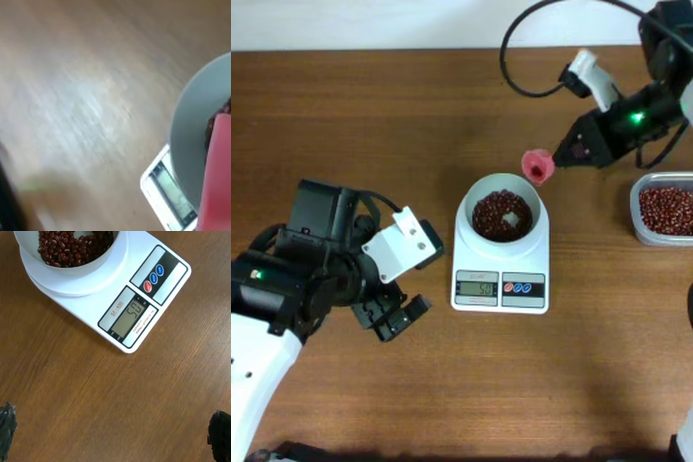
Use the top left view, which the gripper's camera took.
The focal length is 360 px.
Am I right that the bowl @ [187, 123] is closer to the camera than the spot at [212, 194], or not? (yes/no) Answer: no
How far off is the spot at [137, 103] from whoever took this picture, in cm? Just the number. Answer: 41.0
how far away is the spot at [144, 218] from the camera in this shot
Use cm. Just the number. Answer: 38.8
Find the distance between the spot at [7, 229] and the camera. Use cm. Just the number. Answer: 54.2
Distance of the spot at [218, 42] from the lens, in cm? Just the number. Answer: 34.0
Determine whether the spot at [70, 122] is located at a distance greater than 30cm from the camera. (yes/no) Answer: yes
